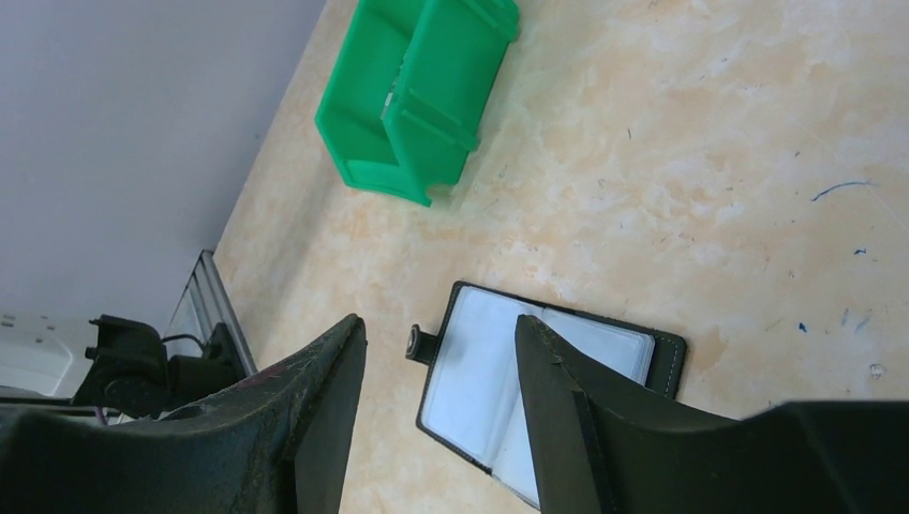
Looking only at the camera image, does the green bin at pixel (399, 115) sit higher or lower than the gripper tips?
Higher
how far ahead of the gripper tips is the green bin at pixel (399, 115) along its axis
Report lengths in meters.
0.182 m
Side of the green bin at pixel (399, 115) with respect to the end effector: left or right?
Left
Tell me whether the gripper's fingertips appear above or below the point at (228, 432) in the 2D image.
Above
